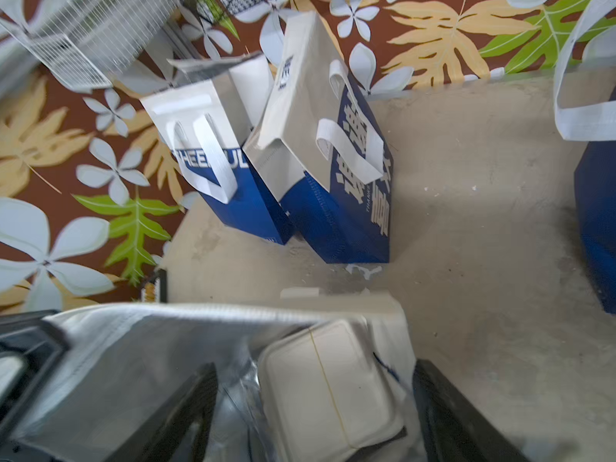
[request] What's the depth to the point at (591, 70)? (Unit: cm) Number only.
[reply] 41.4
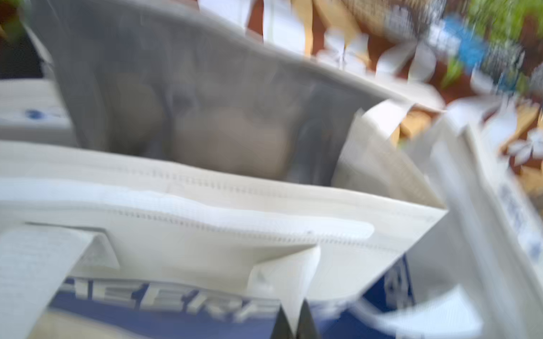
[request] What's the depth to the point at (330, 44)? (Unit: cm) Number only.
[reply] 41.9
